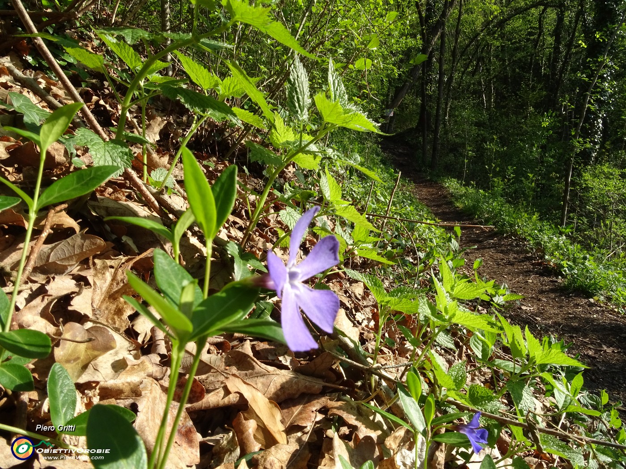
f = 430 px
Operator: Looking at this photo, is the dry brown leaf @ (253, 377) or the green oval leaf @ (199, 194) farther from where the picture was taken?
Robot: the dry brown leaf
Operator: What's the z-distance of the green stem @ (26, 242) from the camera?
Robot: approximately 5.7 inches
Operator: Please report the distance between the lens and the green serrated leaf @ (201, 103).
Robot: approximately 9.1 inches
